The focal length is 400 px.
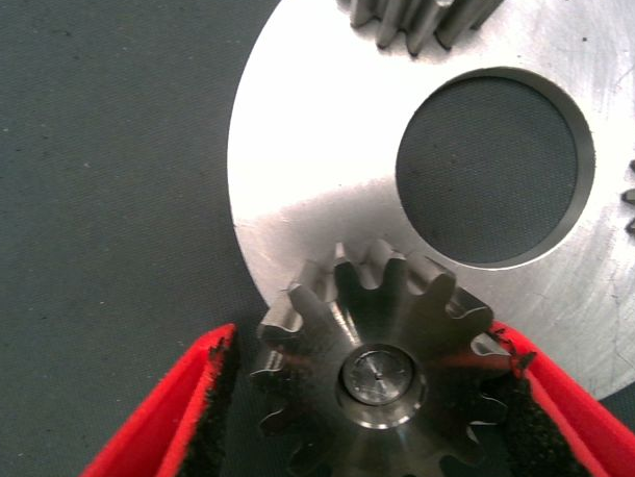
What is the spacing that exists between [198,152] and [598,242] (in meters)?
0.108

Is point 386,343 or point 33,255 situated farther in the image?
point 33,255

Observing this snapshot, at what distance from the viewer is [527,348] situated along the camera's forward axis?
80mm

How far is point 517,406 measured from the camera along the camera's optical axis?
0.074 meters

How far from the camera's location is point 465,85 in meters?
0.104

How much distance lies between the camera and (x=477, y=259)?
0.358ft

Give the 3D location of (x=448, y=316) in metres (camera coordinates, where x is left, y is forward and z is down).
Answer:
(-0.024, 0.073, 0.014)

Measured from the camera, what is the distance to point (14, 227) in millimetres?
113

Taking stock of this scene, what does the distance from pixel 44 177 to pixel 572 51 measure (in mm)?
144

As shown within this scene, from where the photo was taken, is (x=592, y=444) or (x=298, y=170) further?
(x=298, y=170)

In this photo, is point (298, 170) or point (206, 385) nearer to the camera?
point (206, 385)

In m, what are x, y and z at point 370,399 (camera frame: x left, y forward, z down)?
(-0.010, 0.077, 0.031)

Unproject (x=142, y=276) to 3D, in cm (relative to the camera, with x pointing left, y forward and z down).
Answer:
(4.9, 11.3, 1.1)

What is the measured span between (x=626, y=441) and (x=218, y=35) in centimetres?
12.1

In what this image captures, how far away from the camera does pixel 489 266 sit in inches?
4.17

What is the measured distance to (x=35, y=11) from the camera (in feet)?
0.352

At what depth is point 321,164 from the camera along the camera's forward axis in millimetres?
102

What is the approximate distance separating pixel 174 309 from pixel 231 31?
7.8 cm

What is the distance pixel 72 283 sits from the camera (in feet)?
0.376

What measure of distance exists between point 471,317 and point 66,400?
4.61 inches
